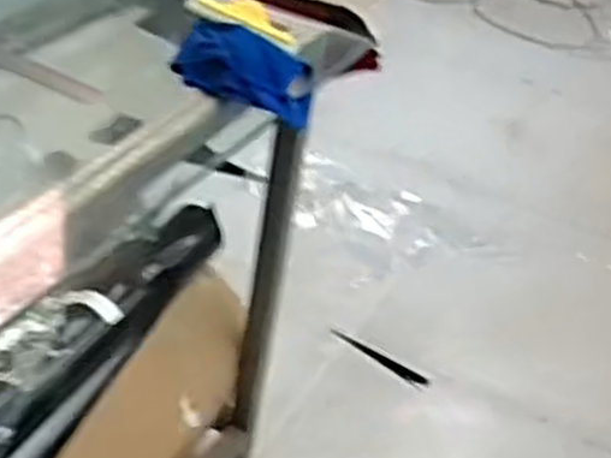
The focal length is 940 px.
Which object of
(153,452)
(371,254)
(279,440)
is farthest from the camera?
(371,254)

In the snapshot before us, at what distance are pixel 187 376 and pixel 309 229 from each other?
0.950m

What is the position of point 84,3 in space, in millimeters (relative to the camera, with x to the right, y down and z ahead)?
(-611, -626, 2575)

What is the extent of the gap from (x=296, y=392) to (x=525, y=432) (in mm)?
550

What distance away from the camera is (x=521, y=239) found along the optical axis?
2.430 m

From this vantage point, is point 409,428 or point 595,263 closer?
point 409,428

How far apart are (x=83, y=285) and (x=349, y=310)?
1.059 metres

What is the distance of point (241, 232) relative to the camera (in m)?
1.573

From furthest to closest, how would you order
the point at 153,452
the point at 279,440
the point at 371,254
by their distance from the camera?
the point at 371,254, the point at 279,440, the point at 153,452

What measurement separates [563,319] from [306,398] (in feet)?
2.360

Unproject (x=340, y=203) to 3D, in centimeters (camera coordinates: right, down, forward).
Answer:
(8.7, -6.3, 239.2)

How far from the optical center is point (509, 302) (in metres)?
2.316

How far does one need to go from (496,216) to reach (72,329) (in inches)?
58.95

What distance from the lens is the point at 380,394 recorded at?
1928mm

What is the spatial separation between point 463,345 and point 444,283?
162 millimetres

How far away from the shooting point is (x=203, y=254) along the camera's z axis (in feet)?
5.212

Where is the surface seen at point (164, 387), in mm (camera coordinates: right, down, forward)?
(-217, 244, 1424)

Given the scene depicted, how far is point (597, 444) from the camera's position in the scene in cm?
205.3

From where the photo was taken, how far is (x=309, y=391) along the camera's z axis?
1.933m

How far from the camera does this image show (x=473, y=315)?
2.314 metres

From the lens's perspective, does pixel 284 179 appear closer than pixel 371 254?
Yes

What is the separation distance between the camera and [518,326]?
89.90 inches

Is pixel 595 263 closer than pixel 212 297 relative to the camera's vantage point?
No
